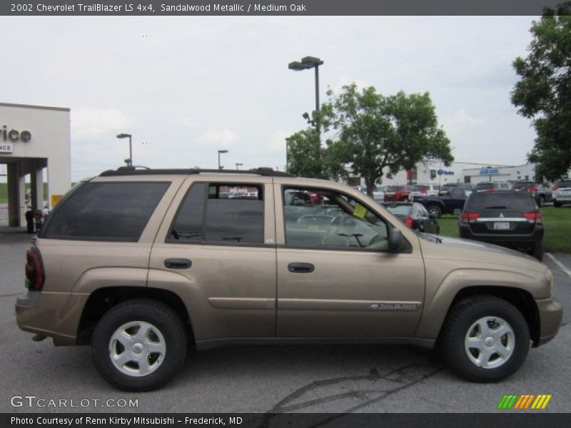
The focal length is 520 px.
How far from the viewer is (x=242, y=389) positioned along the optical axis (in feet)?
14.1

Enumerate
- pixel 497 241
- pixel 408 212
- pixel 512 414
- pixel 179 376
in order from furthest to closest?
1. pixel 408 212
2. pixel 497 241
3. pixel 179 376
4. pixel 512 414

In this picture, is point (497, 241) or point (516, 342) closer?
point (516, 342)

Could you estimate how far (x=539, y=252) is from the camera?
10961 mm

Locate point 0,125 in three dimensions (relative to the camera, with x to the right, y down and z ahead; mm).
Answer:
(-9613, -2996, 17578)

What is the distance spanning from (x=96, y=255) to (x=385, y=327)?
8.05ft

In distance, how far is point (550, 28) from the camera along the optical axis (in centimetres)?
1176

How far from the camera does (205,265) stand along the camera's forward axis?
4.22m

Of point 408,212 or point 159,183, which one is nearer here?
point 159,183

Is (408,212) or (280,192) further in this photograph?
(408,212)

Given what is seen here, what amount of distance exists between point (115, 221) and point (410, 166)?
14.0 meters

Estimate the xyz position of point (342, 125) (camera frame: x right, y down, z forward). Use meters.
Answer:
(1.90, -2.95, 17.45)

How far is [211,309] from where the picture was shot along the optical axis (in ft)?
13.9

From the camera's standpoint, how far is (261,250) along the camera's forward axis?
14.1 feet

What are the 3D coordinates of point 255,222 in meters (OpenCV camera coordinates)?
(-0.25, 0.07, 4.41)

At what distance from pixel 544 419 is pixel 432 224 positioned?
11919mm

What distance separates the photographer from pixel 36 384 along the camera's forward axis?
14.4 feet

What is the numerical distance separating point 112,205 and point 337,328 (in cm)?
216

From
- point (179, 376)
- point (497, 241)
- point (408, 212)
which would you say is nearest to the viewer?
point (179, 376)

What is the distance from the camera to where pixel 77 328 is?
4.25 meters

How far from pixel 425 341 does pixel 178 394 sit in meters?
2.10

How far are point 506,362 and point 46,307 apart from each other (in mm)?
3840

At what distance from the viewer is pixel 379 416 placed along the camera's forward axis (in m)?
3.80
